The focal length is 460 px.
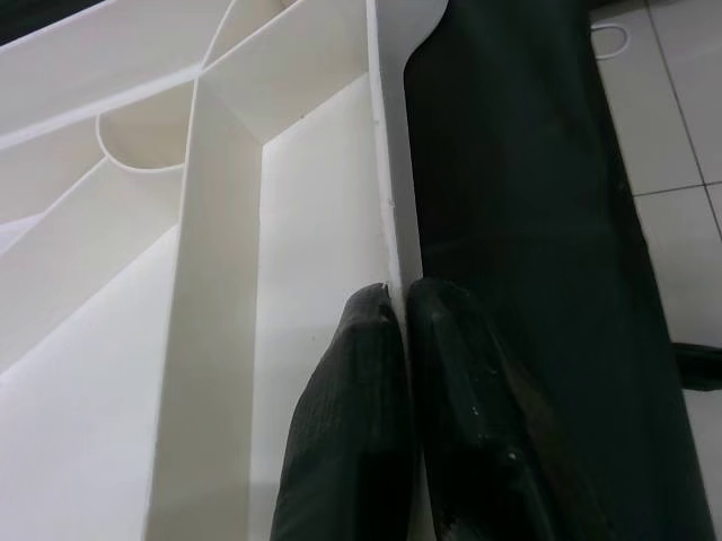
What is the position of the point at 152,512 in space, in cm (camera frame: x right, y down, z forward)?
(-4.2, 4.9, 9.2)

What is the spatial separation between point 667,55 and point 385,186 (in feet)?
3.287

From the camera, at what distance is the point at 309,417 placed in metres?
0.066

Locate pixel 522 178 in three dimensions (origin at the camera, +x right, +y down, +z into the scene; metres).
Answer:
(0.045, -0.025, 0.130)

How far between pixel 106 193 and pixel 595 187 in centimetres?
16.3

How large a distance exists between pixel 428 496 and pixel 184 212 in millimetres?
104

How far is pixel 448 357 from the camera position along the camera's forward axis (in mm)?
66

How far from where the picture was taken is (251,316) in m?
0.144

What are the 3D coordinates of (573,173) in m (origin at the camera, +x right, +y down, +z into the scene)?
(0.058, -0.026, 0.125)

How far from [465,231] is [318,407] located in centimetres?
7.8

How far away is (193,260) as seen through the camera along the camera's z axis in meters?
0.132

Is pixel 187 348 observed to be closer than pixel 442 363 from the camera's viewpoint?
No

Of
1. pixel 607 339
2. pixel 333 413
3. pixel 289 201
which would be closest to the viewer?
pixel 333 413

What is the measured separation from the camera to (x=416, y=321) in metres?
0.079

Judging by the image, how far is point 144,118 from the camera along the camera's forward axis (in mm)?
183

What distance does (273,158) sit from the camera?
0.173 m

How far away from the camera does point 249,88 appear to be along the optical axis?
164 mm

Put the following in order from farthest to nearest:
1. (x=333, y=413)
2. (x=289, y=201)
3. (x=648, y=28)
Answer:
(x=648, y=28), (x=289, y=201), (x=333, y=413)

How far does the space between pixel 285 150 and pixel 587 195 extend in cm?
10.5

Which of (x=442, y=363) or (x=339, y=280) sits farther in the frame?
(x=339, y=280)

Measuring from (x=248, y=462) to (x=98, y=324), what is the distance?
0.323ft

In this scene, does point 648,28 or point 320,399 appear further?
point 648,28

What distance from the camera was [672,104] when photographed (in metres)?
0.823
